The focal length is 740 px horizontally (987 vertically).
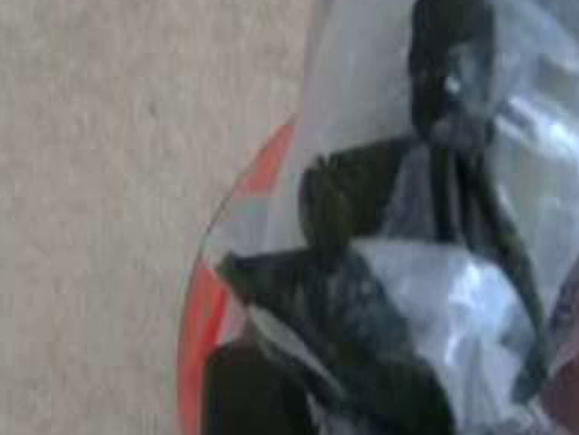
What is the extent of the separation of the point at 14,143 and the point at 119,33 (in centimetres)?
9.7

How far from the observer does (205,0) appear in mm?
549

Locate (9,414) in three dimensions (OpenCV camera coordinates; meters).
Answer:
(-0.169, 0.088, 0.421)

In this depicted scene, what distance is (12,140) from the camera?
1.519ft

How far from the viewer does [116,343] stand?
0.46 meters

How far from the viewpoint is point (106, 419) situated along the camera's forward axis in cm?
44.6

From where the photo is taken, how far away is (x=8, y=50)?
0.48 metres

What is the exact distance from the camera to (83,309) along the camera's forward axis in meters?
0.46

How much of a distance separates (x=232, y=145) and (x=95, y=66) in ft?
0.34

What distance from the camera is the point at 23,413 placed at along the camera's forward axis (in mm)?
424

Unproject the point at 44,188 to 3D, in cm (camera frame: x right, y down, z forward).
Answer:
(-15.9, -1.4, 46.5)

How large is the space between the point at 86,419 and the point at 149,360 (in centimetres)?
5.0

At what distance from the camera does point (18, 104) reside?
47.1 centimetres

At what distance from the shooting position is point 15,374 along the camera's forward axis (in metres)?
0.43

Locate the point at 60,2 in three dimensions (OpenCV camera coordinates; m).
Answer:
(-0.157, -0.110, 0.501)
